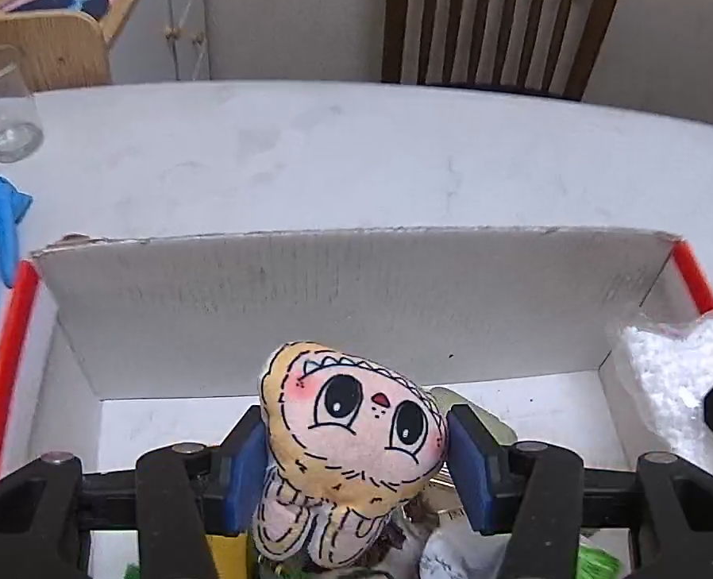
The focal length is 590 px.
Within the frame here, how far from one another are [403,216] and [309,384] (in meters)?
0.266

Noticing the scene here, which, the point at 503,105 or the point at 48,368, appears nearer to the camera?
the point at 48,368

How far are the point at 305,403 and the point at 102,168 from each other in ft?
1.124

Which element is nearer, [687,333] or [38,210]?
[687,333]

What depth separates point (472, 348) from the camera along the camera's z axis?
28.4 centimetres

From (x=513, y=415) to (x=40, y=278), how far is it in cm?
23.5

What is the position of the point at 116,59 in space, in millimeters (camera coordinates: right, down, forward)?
(-233, -222, 511)

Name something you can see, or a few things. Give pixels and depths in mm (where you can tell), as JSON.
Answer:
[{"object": "white table", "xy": [366, 154], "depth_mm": 429}, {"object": "small plush doll", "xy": [354, 440], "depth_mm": 133}, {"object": "wooden chair", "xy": [501, 3], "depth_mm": 1024}, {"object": "drinking glass", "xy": [1, 114]}, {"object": "open red-and-white cardboard box", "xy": [350, 297], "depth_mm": 249}]

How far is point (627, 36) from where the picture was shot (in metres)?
1.119

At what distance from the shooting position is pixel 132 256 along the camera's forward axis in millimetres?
217

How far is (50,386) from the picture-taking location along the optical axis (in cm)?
21.3

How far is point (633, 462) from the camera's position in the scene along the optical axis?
0.907ft

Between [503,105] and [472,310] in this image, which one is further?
[503,105]

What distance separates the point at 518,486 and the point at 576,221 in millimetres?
337

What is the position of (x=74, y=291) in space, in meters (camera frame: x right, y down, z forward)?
(-0.116, 0.001, 0.224)

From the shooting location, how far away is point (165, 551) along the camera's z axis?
0.228 feet

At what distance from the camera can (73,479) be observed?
0.087 m

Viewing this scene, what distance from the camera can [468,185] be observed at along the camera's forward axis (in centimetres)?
41.5
